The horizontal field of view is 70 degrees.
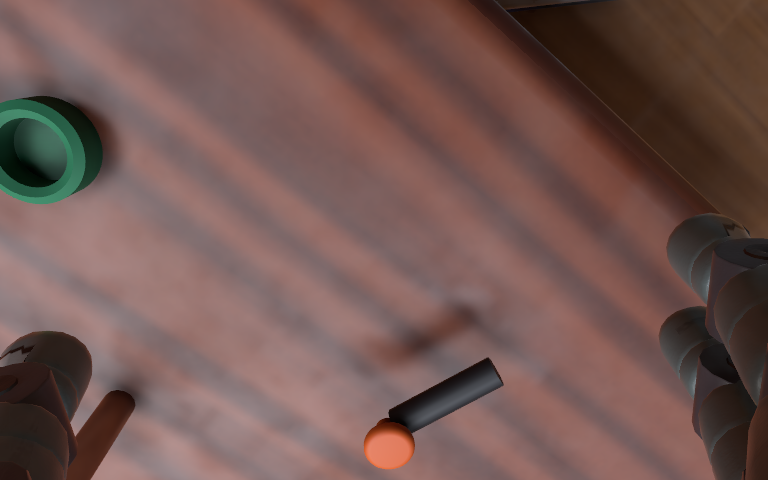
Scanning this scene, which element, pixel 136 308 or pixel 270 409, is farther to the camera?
pixel 270 409

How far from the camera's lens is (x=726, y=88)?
104.3 cm

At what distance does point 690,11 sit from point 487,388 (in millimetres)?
1005

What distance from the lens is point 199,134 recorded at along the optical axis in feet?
0.878

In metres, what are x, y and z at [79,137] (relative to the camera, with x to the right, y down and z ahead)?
(-0.138, -0.046, 0.248)

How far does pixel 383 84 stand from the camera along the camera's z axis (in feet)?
0.863

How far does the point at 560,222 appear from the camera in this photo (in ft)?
0.952

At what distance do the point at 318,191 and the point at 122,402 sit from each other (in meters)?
0.164

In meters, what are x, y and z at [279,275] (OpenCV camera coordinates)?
(-0.056, 0.019, 0.294)

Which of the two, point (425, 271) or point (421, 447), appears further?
point (421, 447)

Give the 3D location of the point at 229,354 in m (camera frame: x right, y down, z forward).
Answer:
(-0.087, 0.065, 0.309)

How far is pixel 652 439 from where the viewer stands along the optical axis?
341 millimetres

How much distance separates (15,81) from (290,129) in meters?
0.129

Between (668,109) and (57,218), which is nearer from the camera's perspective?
(57,218)

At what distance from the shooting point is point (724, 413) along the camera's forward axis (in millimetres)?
96

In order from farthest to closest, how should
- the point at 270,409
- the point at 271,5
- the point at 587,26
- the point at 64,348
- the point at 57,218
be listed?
1. the point at 587,26
2. the point at 270,409
3. the point at 57,218
4. the point at 271,5
5. the point at 64,348

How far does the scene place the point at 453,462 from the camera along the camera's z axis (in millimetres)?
340

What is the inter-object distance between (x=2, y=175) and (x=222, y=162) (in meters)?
0.098

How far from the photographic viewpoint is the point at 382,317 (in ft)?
1.000

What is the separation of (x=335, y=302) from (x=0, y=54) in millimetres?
198

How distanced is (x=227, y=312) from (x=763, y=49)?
1.144m

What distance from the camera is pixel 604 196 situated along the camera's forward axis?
11.28 inches

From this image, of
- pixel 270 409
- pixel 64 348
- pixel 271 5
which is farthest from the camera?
pixel 270 409
